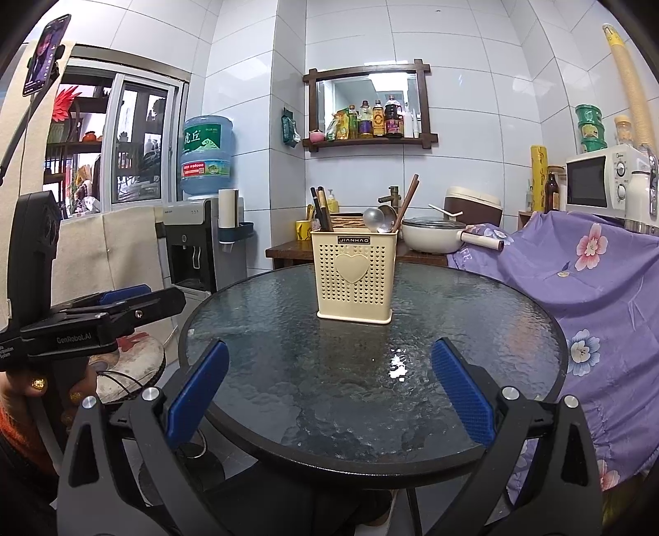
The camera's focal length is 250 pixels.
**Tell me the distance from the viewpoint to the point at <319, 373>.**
30.7 centimetres

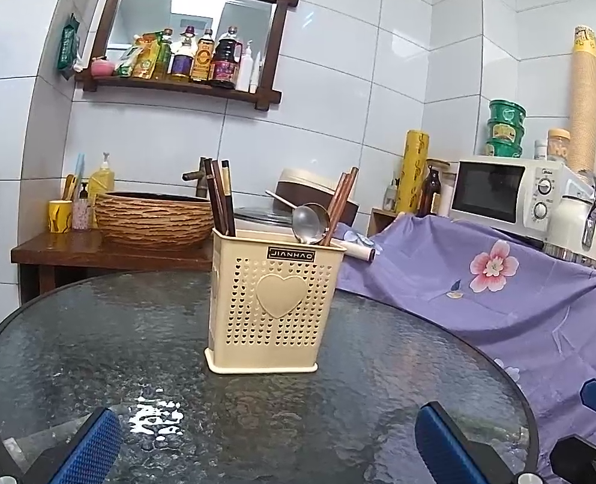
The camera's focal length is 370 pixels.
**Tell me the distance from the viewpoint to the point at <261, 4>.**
131.6 centimetres

